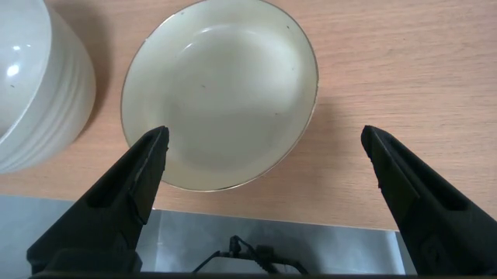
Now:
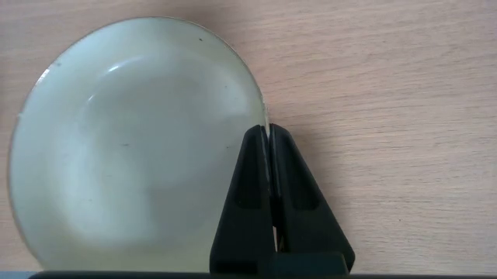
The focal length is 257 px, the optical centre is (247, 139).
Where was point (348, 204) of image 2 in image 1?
[362, 169]
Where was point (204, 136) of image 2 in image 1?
[248, 109]
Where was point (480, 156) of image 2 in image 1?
[479, 137]
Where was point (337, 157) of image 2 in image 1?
[356, 132]
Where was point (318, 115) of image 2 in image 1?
[342, 97]
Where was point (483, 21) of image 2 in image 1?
[496, 23]
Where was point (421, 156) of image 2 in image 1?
[427, 134]
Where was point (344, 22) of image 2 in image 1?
[371, 22]
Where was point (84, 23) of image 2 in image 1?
[151, 17]
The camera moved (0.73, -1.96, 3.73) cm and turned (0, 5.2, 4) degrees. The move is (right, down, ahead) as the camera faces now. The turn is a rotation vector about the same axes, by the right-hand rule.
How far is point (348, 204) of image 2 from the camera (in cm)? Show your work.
Same point in image 1: (362, 169)
Lens distortion: small
Corrected for the turn = (362, 169) rotated by (0, -5.2, -4) degrees = (337, 161)
Disparity in y = 161 - 204 = -43 px
Pixels from centre = 161 - 139 = 22 px
Depth = (focal length × move down - pixels from centre × move ahead) / disparity = (257 × (-1.96) - 22 × 3.73) / (-43) = (-503.72 - 82.06) / (-43) = -585.78 / (-43) = 13.6 cm
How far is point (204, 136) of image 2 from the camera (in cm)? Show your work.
Same point in image 1: (248, 109)
Lens distortion: small
Corrected for the turn = (248, 109) rotated by (0, -5.2, -4) degrees = (223, 110)
Disparity in y = 110 - 136 = -26 px
Pixels from centre = 110 - 139 = -29 px
Depth = (focal length × move down - pixels from centre × move ahead) / disparity = (257 × (-1.96) - (-29) × 3.73) / (-26) = (-503.72 - (-108.17)) / (-26) = -395.55 / (-26) = 15.2 cm
